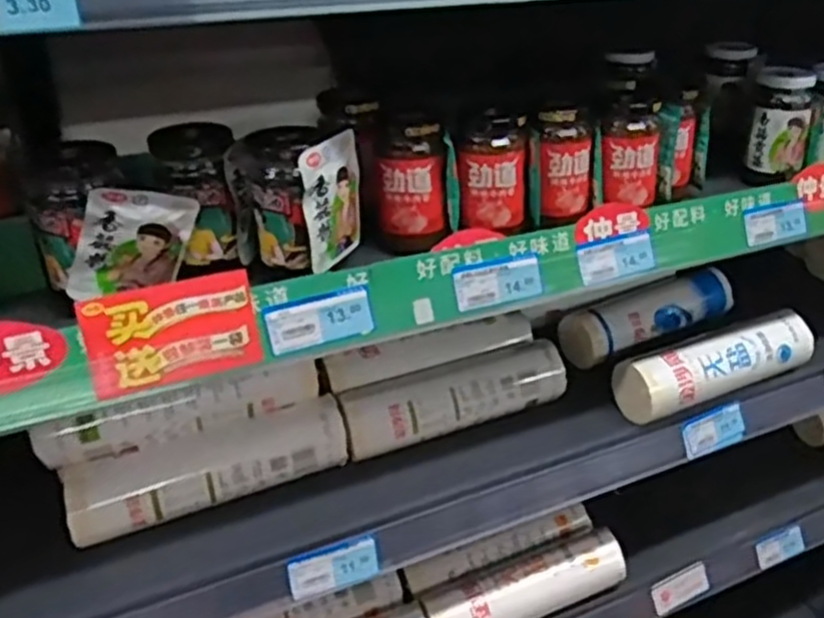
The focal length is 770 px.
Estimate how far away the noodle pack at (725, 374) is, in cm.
87.0
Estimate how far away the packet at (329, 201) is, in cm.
58.4
